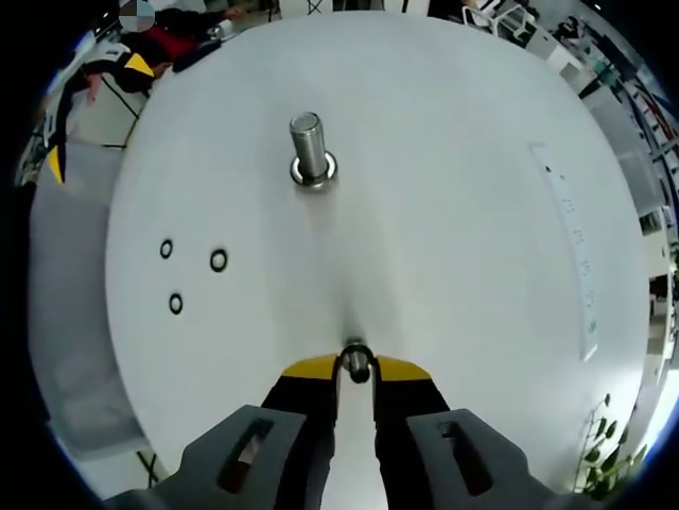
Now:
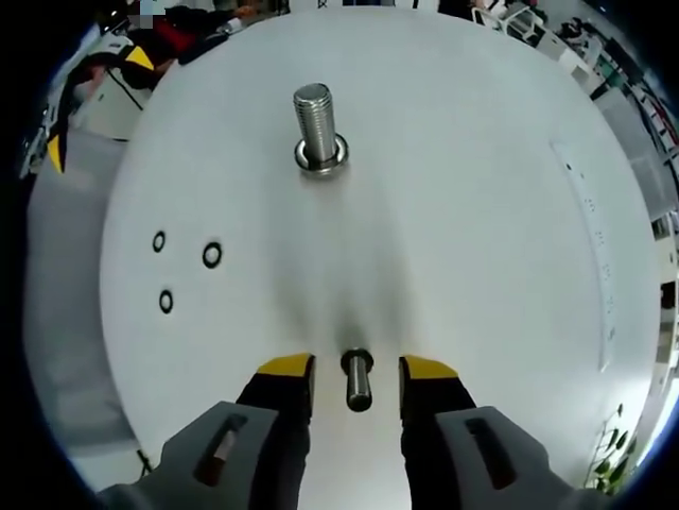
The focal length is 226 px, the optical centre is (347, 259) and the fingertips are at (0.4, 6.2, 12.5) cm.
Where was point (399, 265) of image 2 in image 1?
[386, 269]
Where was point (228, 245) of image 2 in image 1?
[233, 252]
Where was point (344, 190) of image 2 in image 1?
[335, 203]
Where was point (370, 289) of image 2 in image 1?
[361, 292]
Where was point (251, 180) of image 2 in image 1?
[250, 192]
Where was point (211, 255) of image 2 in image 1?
[218, 261]
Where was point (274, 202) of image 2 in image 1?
[272, 213]
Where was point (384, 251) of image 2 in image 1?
[372, 257]
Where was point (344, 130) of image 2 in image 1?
[333, 144]
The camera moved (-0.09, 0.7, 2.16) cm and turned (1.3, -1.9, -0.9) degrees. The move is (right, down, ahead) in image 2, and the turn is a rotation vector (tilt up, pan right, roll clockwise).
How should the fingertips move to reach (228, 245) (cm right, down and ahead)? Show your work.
Same point in image 1: (233, 252)
Lens distortion: small
Without the rotation = (233, 252) rotated by (-1.3, 1.9, 0.9) degrees = (242, 255)
Shift in x = 242 - 228 = 14 px
Pixels from centre = 242 - 347 = -105 px
Depth = (focal length × move right - pixels from centre × move ahead) / shift = (226 × (-0.09) - (-105) × 2.16) / 14 = (-20.34 - (-226.8)) / 14 = 206.46 / 14 = 14.7 cm
Right of the camera ≈ -8.6 cm
Down from the camera ≈ -1.0 cm
Offset = (right, down, depth) - fingertips = (-8.6, -1.0, 14.7) - (0.4, 6.2, 12.5) = (-9.0, -7.2, 2.2) cm
Between the fingers? no
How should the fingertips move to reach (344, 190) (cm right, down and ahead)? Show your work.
Same point in image 1: (335, 203)
Lens distortion: small
Without the rotation = (335, 203) rotated by (-1.3, 1.9, 0.9) degrees = (343, 208)
Shift in y = 208 - 190 = 18 px
Pixels from centre = 208 - 259 = -51 px
Depth = (focal length × move down - pixels from centre × move ahead) / shift = (226 × 0.7 - (-51) × 2.16) / 18 = (158.2 - (-110.16)) / 18 = 268.36 / 18 = 14.9 cm
Right of the camera ≈ -0.2 cm
Down from the camera ≈ -4.7 cm
Offset = (right, down, depth) - fingertips = (-0.2, -4.7, 14.9) - (0.4, 6.2, 12.5) = (-0.6, -10.9, 2.4) cm
Between the fingers? no
